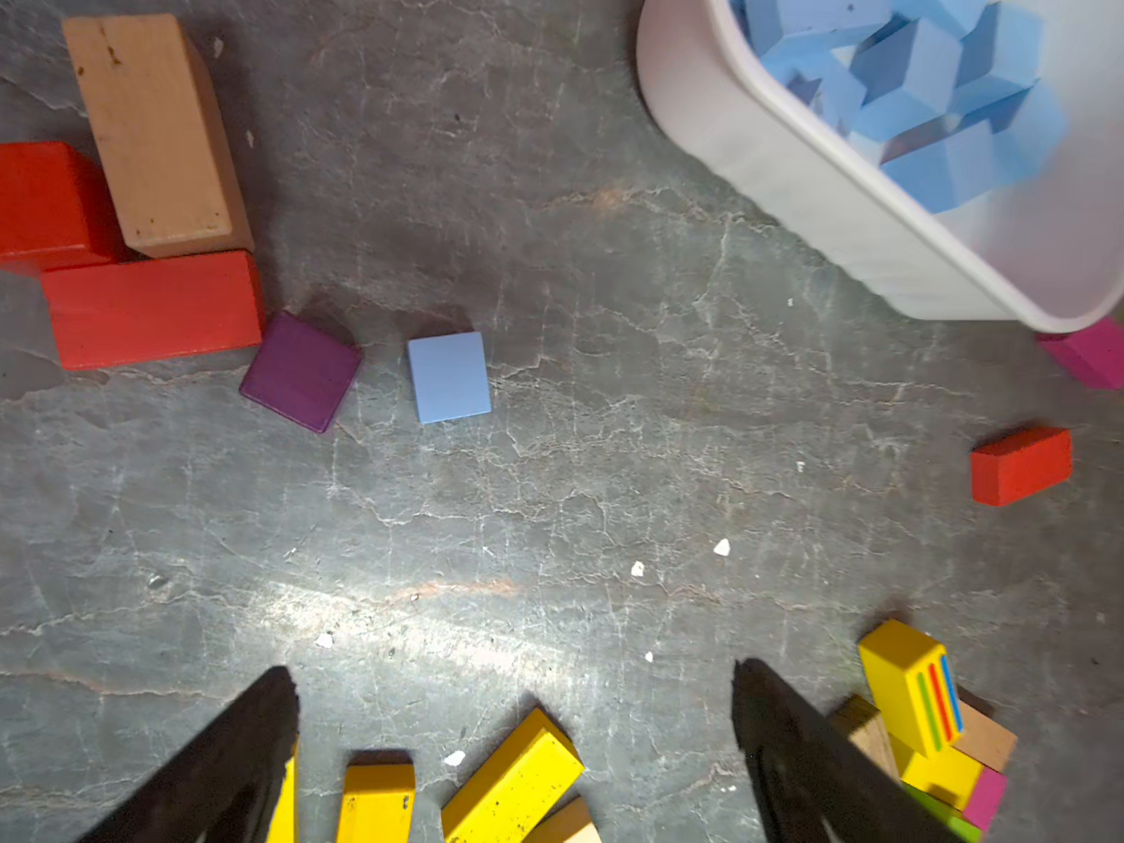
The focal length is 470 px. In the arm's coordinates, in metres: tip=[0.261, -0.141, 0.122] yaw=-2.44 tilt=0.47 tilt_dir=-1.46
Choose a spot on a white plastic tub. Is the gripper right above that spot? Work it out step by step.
White plastic tub: at (1033, 256)
Going straight down, the gripper lands at: (443, 523)
Gap right in the picture ≈ 0.290 m
Gap up in the picture ≈ 0.112 m
Picture right, in the arm's axes = (cos(yaw), sin(yaw)) = (cos(-2.44), sin(-2.44)) = (-0.764, -0.645)
Picture up, in the arm's axes = (-sin(yaw), cos(yaw)) = (0.645, -0.764)
Move = gap right · picture right + gap up · picture up = 0.290 · (-0.764, -0.645) + 0.112 · (0.645, -0.764) = (-0.149, -0.273) m
New position = tip + move = (0.261, -0.141) + (-0.149, -0.273) = (0.112, -0.414) m
Distance to move = √((-0.149)² + (-0.273)²) = 0.311 m
Lined up (within 0.02 m)? 0.311 ≥ 0.02, so no
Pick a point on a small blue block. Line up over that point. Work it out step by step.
Small blue block: at (447, 364)
Going straight down, the gripper lands at: (443, 523)
Gap right in the picture ≈ 0.000 m
Gap up in the picture ≈ 0.062 m
Picture right, in the arm's axes = (cos(yaw), sin(yaw)) = (cos(-2.44), sin(-2.44)) = (-0.764, -0.645)
Picture up, in the arm's axes = (-sin(yaw), cos(yaw)) = (0.645, -0.764)
Move = gap right · picture right + gap up · picture up = 0.000 · (-0.764, -0.645) + 0.062 · (0.645, -0.764) = (0.040, -0.047) m
New position = tip + move = (0.261, -0.141) + (0.040, -0.047) = (0.301, -0.188) m
Distance to move = √(0.040² + (-0.047)²) = 0.062 m
Lined up to begin with (within 0.02 m)? 0.062 ≥ 0.02, so no
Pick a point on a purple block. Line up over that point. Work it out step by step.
Purple block: at (303, 370)
Going straight down, the gripper lands at: (443, 523)
Gap right in the picture ≈ -0.048 m
Gap up in the picture ≈ 0.061 m
Picture right, in the arm's axes = (cos(yaw), sin(yaw)) = (cos(-2.44), sin(-2.44)) = (-0.764, -0.645)
Picture up, in the arm's axes = (-sin(yaw), cos(yaw)) = (0.645, -0.764)
Move = gap right · picture right + gap up · picture up = -0.048 · (-0.764, -0.645) + 0.061 · (0.645, -0.764) = (0.076, -0.016) m
New position = tip + move = (0.261, -0.141) + (0.076, -0.016) = (0.337, -0.157) m
Distance to move = √(0.076² + (-0.016)²) = 0.078 m
Lined up to begin with (within 0.02 m)? 0.078 ≥ 0.02, so no
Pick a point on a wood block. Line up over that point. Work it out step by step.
Wood block: at (138, 311)
Going straight down, the gripper lands at: (443, 523)
Gap right in the picture ≈ -0.099 m
Gap up in the picture ≈ 0.078 m
Picture right, in the arm's axes = (cos(yaw), sin(yaw)) = (cos(-2.44), sin(-2.44)) = (-0.764, -0.645)
Picture up, in the arm's axes = (-sin(yaw), cos(yaw)) = (0.645, -0.764)
Move = gap right · picture right + gap up · picture up = -0.099 · (-0.764, -0.645) + 0.078 · (0.645, -0.764) = (0.126, 0.004) m
New position = tip + move = (0.261, -0.141) + (0.126, 0.004) = (0.387, -0.137) m
Distance to move = √(0.126² + 0.004²) = 0.126 m
Lined up to begin with (within 0.02 m)? 0.126 ≥ 0.02, so no
